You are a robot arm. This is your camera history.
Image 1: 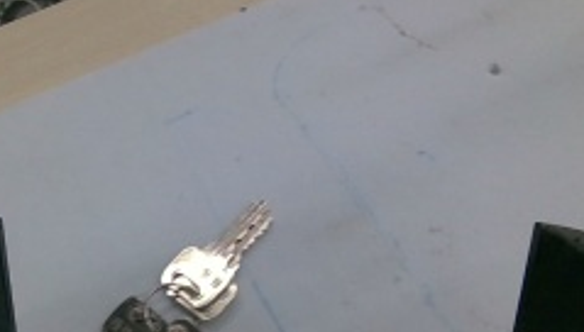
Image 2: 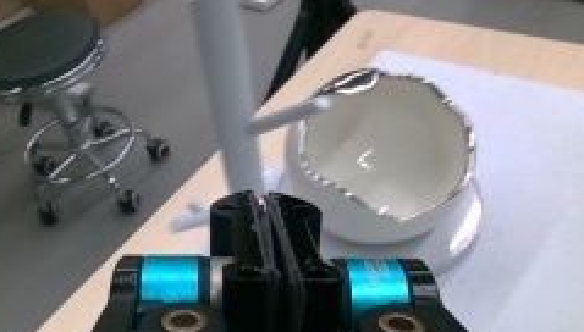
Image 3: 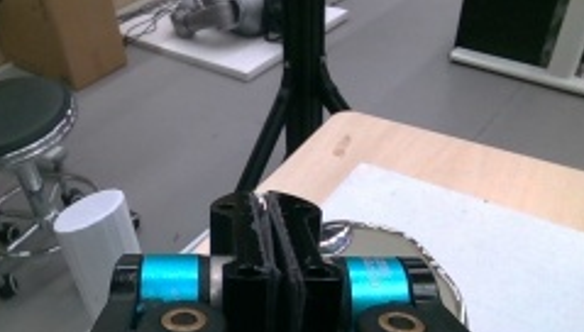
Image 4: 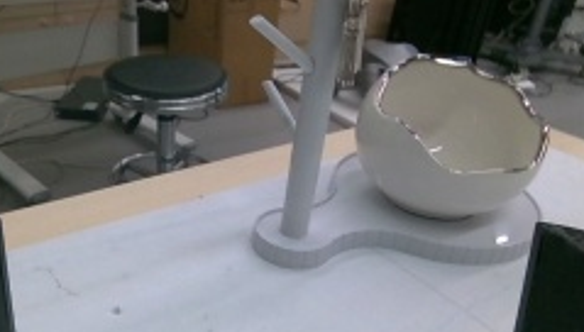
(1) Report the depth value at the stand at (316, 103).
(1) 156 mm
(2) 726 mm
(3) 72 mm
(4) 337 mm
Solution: 4
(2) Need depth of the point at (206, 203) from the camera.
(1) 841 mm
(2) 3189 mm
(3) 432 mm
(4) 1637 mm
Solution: 3
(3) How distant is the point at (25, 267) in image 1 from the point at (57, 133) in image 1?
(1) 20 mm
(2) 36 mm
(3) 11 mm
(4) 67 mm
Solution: 4
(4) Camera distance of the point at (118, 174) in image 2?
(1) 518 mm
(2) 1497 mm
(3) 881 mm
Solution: 2
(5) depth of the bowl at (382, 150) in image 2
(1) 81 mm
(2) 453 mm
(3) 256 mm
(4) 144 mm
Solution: 2
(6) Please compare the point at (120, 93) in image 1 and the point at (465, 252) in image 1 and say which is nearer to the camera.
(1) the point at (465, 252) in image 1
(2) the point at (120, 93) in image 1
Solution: 1
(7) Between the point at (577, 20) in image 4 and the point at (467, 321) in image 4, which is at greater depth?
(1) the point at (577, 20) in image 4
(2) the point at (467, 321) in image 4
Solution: 1
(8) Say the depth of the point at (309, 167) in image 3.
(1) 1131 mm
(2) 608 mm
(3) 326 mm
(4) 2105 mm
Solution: 2
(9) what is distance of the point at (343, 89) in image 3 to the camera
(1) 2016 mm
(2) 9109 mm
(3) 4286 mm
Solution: 1
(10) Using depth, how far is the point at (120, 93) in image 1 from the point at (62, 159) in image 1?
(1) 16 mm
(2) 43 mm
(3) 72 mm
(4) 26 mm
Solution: 2
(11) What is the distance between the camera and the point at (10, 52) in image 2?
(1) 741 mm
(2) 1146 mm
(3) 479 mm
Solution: 2
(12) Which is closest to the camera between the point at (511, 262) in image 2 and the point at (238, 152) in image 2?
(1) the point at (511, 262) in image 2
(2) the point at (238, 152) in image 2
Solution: 2
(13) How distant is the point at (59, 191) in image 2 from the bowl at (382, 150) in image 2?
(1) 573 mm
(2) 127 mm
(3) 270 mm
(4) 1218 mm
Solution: 4
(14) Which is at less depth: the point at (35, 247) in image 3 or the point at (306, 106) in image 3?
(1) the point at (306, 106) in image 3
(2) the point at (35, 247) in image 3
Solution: 2
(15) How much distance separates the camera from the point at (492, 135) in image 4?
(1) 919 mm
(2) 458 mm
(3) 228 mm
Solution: 2
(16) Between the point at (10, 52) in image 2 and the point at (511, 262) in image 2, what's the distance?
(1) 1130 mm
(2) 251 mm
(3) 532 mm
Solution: 1
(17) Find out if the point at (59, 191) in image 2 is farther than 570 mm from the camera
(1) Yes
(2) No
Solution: 1
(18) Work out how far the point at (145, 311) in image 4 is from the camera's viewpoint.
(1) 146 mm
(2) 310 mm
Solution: 2
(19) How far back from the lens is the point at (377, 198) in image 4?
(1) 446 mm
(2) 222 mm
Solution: 1
